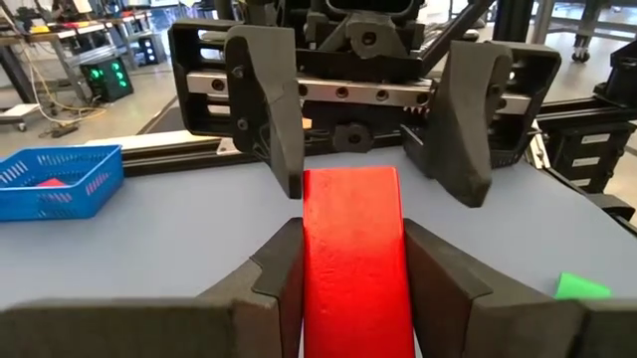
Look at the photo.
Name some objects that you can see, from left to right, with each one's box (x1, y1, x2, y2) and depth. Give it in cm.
1. blue plastic basket: [0, 145, 123, 221]; 40.0 cm
2. black computer tower: [81, 57, 133, 102]; 393.2 cm
3. red object: [304, 167, 415, 358]; 9.0 cm
4. green block: [554, 272, 611, 299]; 24.5 cm

